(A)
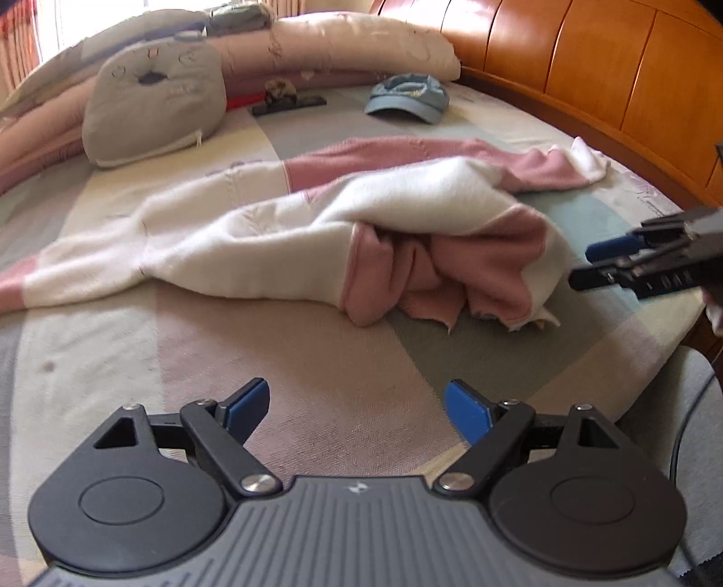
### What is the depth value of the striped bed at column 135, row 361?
Roughly 8.3 inches.

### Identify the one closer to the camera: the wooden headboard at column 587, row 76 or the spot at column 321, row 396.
The spot at column 321, row 396.

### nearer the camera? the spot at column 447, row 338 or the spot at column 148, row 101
The spot at column 447, row 338.

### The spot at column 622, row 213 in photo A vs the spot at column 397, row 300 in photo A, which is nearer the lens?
The spot at column 397, row 300 in photo A.

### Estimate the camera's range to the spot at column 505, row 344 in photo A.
Roughly 9.1 inches.

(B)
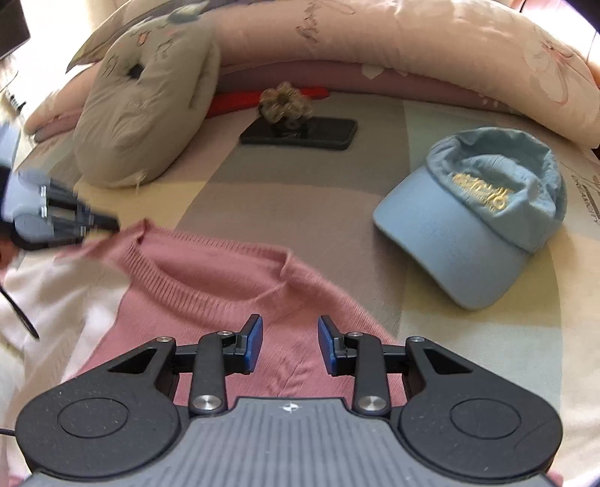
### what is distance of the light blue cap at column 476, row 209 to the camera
Roughly 7.9 inches.

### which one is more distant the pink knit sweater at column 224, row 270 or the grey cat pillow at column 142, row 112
The grey cat pillow.

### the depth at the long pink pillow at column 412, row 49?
Roughly 11.8 inches.

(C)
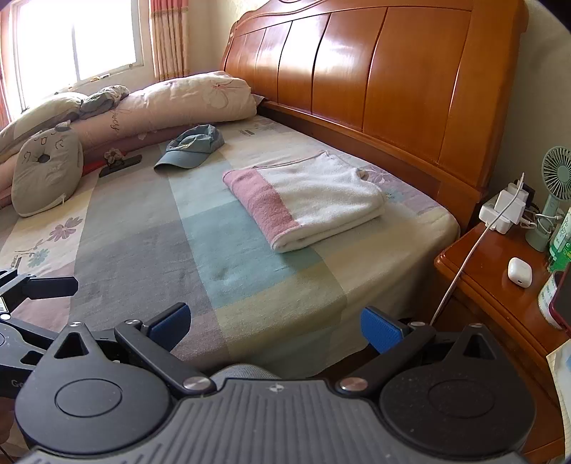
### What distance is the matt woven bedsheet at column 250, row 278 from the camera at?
Roughly 14.7 inches.

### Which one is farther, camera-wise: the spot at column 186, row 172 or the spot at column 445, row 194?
The spot at column 186, row 172.

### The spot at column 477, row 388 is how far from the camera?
Roughly 1.8 inches.

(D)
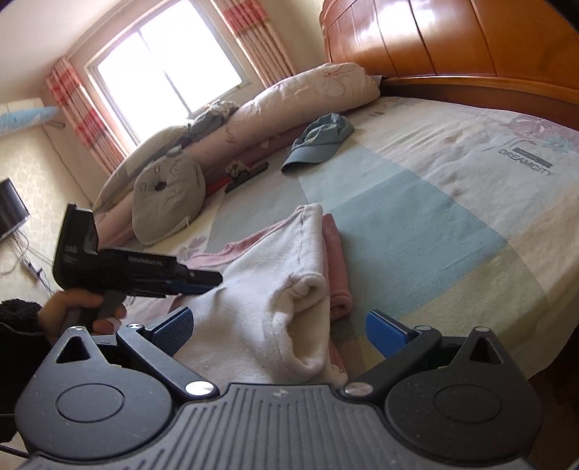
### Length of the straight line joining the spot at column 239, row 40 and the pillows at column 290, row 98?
Roughly 69.2 inches.

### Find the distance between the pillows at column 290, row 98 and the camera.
Roughly 34.2 inches.

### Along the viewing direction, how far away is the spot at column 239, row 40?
Roughly 75.1 inches.

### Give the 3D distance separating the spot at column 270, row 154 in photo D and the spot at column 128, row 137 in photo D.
Roughly 94.0 inches.

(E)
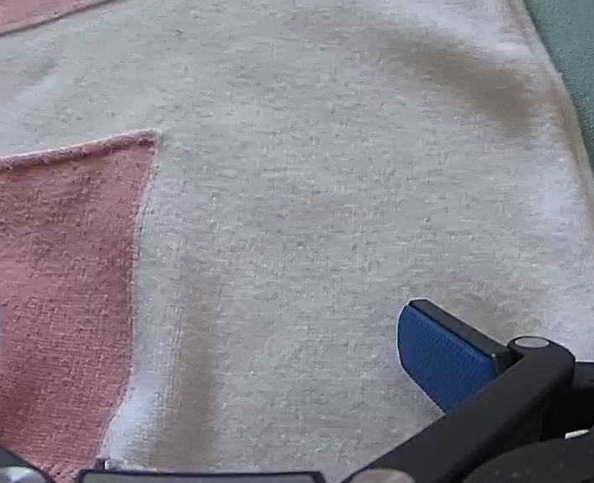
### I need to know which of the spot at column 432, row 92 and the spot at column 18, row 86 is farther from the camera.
The spot at column 18, row 86.

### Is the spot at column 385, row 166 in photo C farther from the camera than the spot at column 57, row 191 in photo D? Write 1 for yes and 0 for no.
0

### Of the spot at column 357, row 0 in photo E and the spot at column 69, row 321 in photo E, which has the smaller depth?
The spot at column 69, row 321 in photo E.

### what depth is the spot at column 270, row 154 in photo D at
Roughly 37.8 inches.

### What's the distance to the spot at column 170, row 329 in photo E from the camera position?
Roughly 7.2 inches.

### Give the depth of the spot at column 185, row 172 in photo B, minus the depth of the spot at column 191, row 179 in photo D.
-18.6 inches.

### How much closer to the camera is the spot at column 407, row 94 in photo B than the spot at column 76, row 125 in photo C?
13.2 inches.

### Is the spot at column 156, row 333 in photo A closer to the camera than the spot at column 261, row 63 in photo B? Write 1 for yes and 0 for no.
1

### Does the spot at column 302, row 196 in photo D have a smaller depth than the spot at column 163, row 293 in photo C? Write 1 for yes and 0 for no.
0

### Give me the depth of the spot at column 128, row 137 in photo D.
Roughly 96.8 inches.

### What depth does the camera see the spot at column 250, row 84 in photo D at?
Roughly 89.8 inches.

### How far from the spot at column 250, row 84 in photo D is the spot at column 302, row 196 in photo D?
Roughly 92.0 inches.

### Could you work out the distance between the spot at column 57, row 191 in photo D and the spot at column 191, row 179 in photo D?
Roughly 89.4 inches.

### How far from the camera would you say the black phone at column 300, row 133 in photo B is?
Roughly 13.6 inches.

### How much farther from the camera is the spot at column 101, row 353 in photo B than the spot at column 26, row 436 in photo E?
1.7 inches.

